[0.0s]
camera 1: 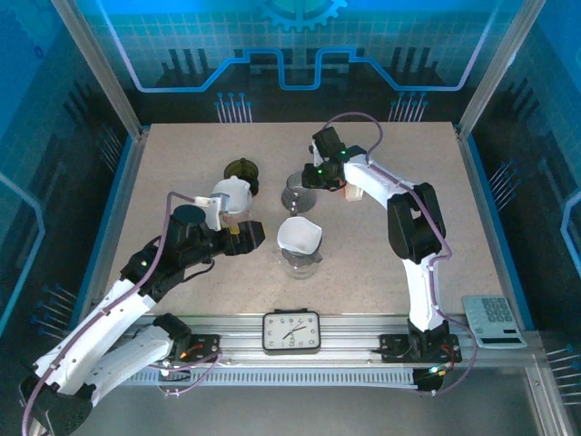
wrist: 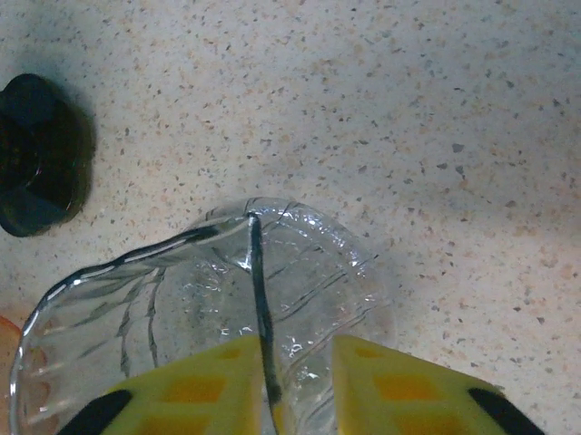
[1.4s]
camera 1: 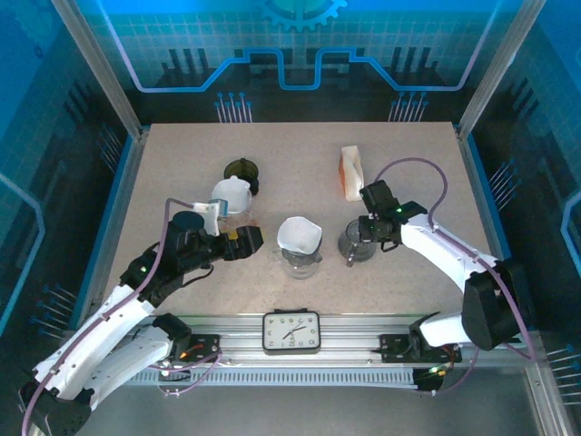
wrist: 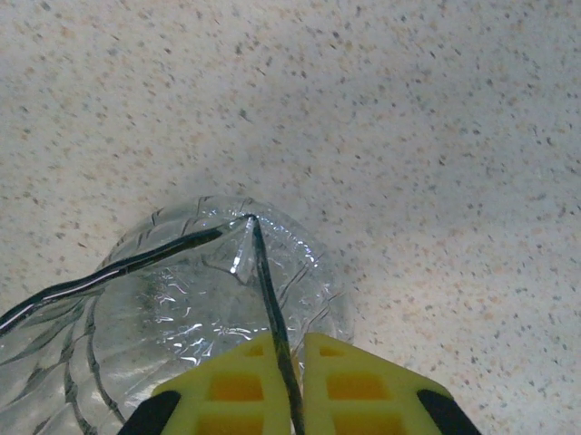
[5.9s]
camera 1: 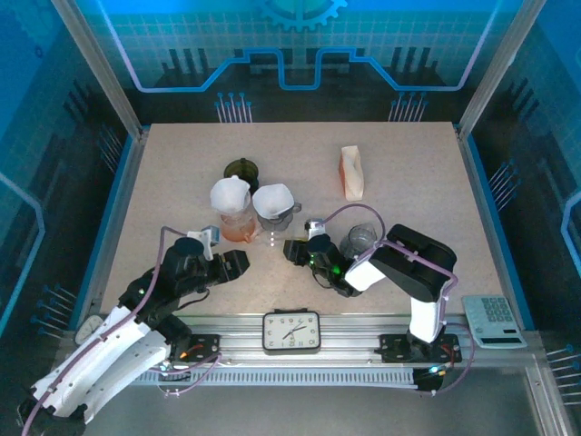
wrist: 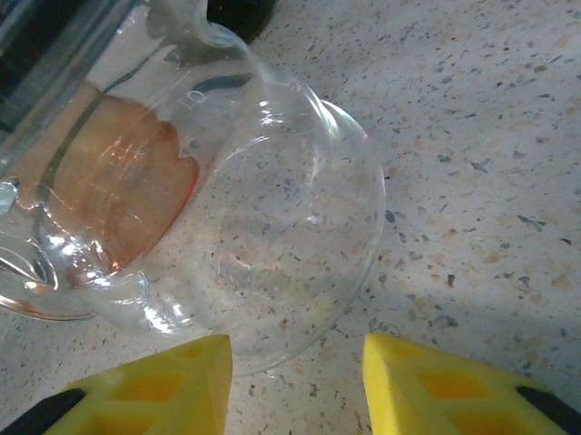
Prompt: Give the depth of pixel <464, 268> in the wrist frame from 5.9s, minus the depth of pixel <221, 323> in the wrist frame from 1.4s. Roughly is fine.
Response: -67 millimeters

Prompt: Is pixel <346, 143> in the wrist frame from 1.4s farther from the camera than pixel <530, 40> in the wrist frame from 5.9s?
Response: Yes

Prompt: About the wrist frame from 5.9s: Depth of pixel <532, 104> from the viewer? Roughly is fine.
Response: 110 millimeters

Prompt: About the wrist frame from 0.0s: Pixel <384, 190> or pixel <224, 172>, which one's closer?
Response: Pixel <384, 190>

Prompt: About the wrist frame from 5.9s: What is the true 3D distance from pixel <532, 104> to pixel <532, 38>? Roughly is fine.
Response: 28 millimeters

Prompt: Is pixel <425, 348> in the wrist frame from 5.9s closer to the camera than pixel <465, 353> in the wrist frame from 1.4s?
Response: Yes

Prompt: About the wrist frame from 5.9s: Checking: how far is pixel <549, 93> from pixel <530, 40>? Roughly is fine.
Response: 25 millimeters

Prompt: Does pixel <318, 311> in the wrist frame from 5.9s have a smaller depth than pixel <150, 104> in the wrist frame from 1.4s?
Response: Yes

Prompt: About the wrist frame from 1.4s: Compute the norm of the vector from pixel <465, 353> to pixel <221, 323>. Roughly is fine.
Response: 121 millimeters

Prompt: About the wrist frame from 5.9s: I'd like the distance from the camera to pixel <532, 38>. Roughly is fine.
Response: 119 millimeters

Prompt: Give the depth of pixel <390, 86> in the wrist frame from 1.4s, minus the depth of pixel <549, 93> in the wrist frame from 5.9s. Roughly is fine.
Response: 63 millimeters

